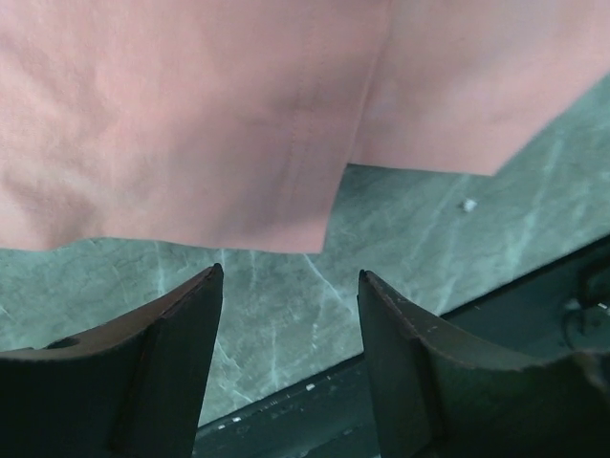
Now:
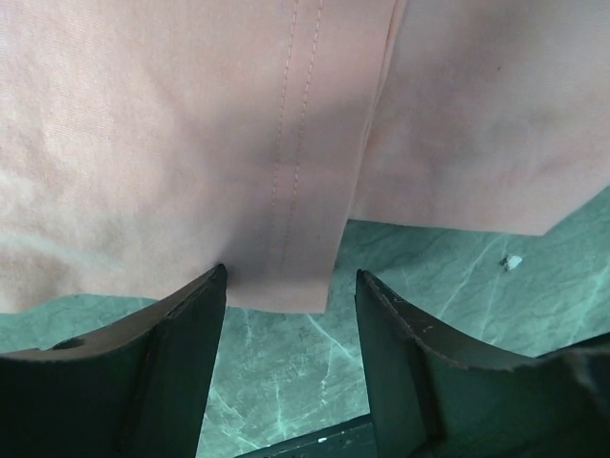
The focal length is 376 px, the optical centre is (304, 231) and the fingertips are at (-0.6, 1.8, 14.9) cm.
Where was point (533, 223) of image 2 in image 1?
[486, 168]
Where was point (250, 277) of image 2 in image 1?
[261, 219]
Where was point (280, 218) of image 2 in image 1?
[293, 162]
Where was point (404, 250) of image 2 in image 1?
[388, 193]
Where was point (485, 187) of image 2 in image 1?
[450, 134]
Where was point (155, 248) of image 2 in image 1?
[181, 189]
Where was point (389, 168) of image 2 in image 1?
[381, 118]
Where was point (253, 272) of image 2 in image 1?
[264, 214]
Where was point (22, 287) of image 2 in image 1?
[53, 224]
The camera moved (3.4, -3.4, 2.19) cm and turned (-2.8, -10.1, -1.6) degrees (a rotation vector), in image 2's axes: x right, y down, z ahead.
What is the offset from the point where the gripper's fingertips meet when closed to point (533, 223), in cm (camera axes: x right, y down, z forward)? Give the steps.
Same point in image 1: (486, 168)
Lens distortion: small
Corrected for the turn = (486, 168) rotated by (2.8, 10.1, 1.6) degrees = (581, 147)
Shift in y = 147 − 223 = -76 px
Pixels from centre = 147 − 231 = -84 px
Depth = (focal length × move down − pixels from centre × move ahead) / shift = (376 × (-3.4) − (-84) × 2.19) / (-76) = (-1278.4 − (-183.96)) / (-76) = -1094.44 / (-76) = 14.4 cm
Right of the camera ≈ 8.9 cm
Down from the camera ≈ -0.3 cm
From the fingertips = (right, down, depth) − fingertips = (8.9, -0.3, 14.4) − (-0.6, 1.8, 14.9) = (9.5, -2.1, -0.5) cm
If I closed now, would that point be between the fingertips? no
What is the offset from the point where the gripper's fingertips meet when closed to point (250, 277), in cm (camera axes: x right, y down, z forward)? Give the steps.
Same point in image 1: (261, 219)
Lens distortion: small
Corrected for the turn = (261, 219) rotated by (2.8, 10.1, 1.6) degrees = (328, 200)
Shift in x = 328 − 250 = 78 px
Pixels from centre = 328 − 304 = 24 px
Depth = (focal length × move right − pixels from centre × move ahead) / shift = (376 × 3.4 − 24 × 2.19) / 78 = (1278.4 − 52.56) / 78 = 1225.84 / 78 = 15.7 cm
Right of the camera = (x − centre x) × depth / focal length = (250 − 304) × 15.7 / 376 = -2.3 cm
Down from the camera = (y − centre y) × depth / focal length = (277 − 231) × 15.7 / 376 = 1.9 cm
From the fingertips = (right, down, depth) − fingertips = (-2.3, 1.9, 15.7) − (-0.6, 1.8, 14.9) = (-1.7, 0.1, 0.8) cm
If I closed now, would that point be between the fingertips? yes
